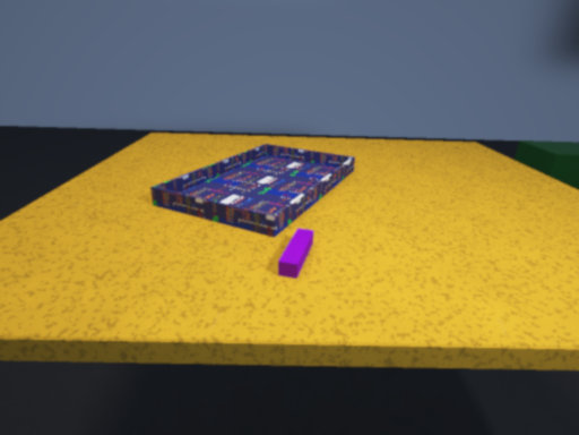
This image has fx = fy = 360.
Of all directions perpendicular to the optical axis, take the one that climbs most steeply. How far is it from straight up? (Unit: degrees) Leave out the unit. 24
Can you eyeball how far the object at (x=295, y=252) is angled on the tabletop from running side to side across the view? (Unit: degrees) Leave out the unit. 75
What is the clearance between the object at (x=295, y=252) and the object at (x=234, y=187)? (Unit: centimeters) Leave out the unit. 3.2
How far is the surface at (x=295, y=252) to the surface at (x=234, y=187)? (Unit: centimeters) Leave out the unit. 28.7
